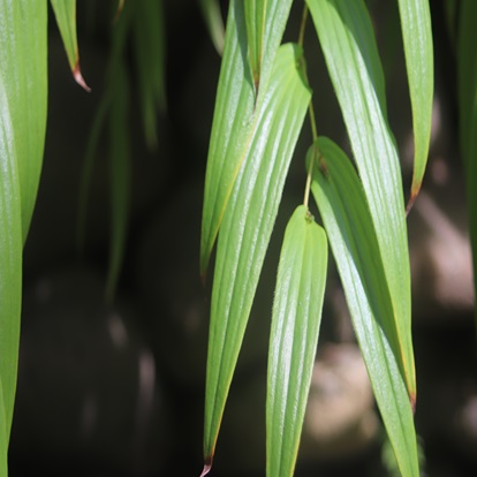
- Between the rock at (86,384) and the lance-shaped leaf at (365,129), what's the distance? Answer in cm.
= 39
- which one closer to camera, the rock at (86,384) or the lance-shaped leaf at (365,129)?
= lance-shaped leaf
